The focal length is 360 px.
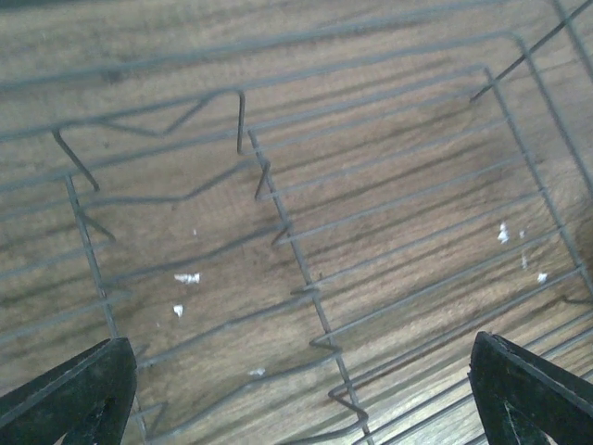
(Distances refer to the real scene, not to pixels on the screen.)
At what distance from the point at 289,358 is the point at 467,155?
204 millimetres

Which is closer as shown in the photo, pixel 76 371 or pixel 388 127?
pixel 76 371

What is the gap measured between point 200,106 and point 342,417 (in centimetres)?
22.2

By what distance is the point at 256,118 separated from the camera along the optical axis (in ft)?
0.830

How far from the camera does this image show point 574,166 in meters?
0.306

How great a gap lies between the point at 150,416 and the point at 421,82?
11.84 inches

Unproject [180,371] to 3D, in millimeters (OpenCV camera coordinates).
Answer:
(-70, 85, 211)

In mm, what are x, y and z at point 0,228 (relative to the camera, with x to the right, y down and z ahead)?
(-171, 2, 205)

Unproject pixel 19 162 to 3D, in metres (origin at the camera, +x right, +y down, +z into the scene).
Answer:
(-0.167, -0.038, 0.214)

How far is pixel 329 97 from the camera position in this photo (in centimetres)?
26.8

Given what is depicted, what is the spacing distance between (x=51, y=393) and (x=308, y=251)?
184 millimetres

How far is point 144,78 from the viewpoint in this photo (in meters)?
0.241

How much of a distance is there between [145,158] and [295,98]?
11.2 centimetres

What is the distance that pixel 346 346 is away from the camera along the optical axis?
0.769ft

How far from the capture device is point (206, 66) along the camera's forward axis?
0.252 meters

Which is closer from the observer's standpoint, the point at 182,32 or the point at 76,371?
the point at 76,371

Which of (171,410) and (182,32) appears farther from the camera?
(182,32)

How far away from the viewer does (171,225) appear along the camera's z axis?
22.6cm

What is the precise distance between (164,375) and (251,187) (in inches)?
4.95

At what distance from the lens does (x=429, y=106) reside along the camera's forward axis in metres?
0.286

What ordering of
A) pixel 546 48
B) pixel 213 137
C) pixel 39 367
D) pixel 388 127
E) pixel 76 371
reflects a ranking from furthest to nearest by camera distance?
pixel 546 48, pixel 388 127, pixel 213 137, pixel 39 367, pixel 76 371

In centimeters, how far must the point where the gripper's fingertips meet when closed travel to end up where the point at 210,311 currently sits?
13.9

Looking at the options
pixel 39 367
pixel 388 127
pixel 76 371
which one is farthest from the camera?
pixel 388 127

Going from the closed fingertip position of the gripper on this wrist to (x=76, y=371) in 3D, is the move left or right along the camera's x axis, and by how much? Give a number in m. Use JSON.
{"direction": "left", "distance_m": 0.046}

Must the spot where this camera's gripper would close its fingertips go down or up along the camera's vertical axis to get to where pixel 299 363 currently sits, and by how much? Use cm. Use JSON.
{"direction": "down", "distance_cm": 5.2}

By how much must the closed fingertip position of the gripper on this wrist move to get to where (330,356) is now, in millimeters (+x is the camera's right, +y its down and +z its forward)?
(18, 48, 134)

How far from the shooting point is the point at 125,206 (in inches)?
8.77
